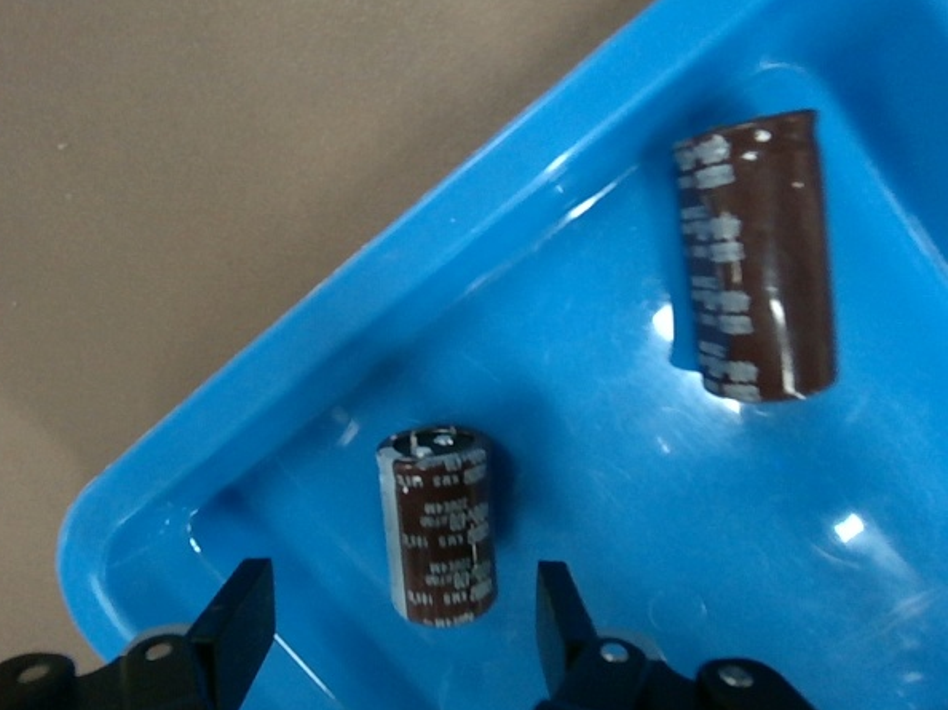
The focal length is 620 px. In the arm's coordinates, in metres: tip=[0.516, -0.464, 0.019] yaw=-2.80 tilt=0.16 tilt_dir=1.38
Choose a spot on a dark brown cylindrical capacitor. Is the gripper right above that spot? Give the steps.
Dark brown cylindrical capacitor: at (754, 232)
Where the gripper would land: (403, 607)
Error right in the picture ≈ 0.080 m
Error up in the picture ≈ 0.096 m
Picture right, in the arm's axes = (cos(yaw), sin(yaw)) = (cos(-2.80), sin(-2.80)) = (-0.942, -0.335)
Picture up, in the arm's axes = (-sin(yaw), cos(yaw)) = (0.335, -0.942)
Move = error right × picture right + error up × picture up = 0.080 × (-0.942, -0.335) + 0.096 × (0.335, -0.942) = (-0.043, -0.117) m
Goal = tip + move = (0.516, -0.464) + (-0.043, -0.117) = (0.473, -0.581) m
Length of the move = √((-0.043)² + (-0.117)²) = 0.125 m
Lined up (within 0.02 m)? 0.125 ≥ 0.02, so no
